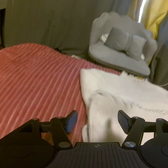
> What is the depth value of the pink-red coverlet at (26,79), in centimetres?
25.0
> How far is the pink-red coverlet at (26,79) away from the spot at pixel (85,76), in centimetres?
14.7
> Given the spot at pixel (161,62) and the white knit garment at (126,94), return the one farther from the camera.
spot at pixel (161,62)
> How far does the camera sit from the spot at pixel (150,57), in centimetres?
71.1
